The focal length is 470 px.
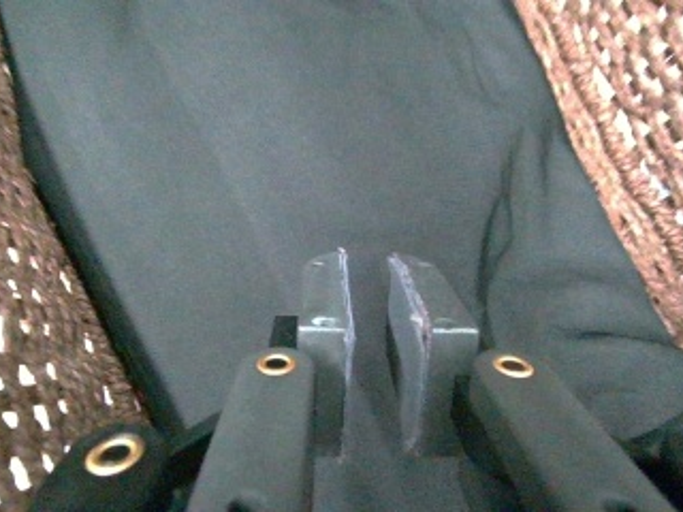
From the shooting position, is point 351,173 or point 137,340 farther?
point 137,340

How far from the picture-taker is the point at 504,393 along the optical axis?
0.064 metres

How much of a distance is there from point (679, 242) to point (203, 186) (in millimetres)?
203

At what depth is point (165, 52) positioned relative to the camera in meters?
0.157

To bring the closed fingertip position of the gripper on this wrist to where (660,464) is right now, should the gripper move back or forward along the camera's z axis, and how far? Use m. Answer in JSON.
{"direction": "back", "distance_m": 0.055}

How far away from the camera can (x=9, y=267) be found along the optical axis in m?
0.144

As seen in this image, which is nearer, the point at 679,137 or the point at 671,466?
the point at 671,466

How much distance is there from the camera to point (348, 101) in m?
0.148

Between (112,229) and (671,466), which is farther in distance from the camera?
(112,229)

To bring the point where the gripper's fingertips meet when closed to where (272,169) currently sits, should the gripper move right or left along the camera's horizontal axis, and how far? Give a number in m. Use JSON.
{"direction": "left", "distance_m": 0.026}

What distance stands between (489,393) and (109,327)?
0.154 m

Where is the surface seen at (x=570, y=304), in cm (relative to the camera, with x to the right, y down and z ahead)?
(6.9, 1.4, 14.2)

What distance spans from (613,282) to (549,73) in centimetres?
11.9

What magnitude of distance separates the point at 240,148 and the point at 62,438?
0.339 feet

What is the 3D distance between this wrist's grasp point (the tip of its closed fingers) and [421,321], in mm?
37

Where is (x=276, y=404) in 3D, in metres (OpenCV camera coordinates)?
(-0.009, 0.020, 0.061)

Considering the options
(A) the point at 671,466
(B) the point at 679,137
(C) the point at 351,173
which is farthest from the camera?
(B) the point at 679,137

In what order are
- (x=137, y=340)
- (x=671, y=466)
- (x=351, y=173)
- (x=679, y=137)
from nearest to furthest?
(x=671, y=466) → (x=351, y=173) → (x=137, y=340) → (x=679, y=137)

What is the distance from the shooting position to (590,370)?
0.133 metres

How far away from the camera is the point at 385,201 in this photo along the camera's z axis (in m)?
0.137

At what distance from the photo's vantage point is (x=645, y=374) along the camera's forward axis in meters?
0.129

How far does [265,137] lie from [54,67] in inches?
3.47

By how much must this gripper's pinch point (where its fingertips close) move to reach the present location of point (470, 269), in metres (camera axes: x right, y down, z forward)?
(0.034, -0.002, 0.026)

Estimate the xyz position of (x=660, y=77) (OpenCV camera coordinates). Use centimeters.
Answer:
(12.7, -7.1, 19.0)

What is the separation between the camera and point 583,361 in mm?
134

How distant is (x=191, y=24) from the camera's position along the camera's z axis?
0.157 meters

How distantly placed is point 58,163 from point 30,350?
0.226 feet
